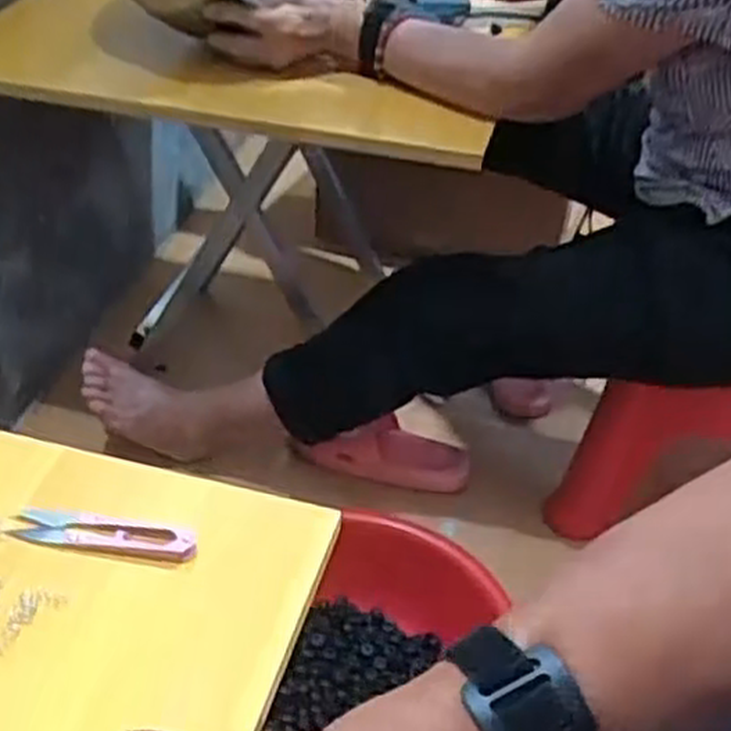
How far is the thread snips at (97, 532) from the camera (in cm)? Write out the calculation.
Endpoints: (3, 522), (196, 546)
Actual size ≈ 10.3 cm
Size in the image = √((196 − 3)² + (546 − 522)²) = 194 px
Focal length ≈ 960 px
Depth = focal length × actual size / size in the image = 960 × 10.3 / 194 = 51.0 cm
